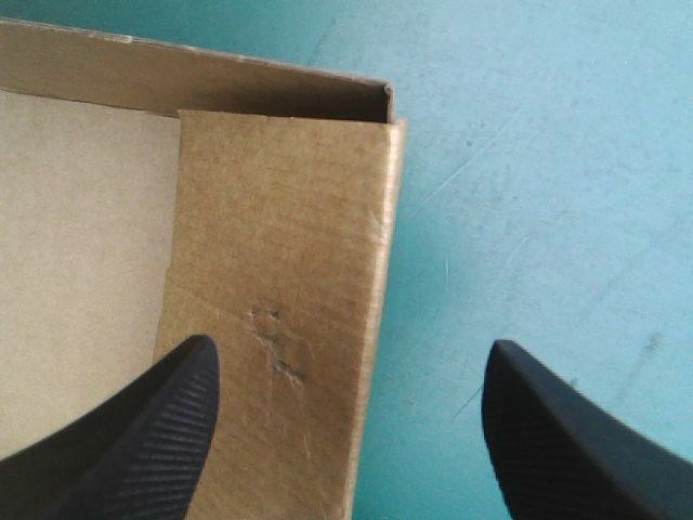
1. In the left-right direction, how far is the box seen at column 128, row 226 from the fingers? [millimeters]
Best guess: 100 millimeters to the left.
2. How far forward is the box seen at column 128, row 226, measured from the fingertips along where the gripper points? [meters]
Roughly 0.127 meters ahead of the tips.
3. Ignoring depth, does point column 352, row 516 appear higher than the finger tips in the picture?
No.
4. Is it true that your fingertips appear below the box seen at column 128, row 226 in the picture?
Yes.
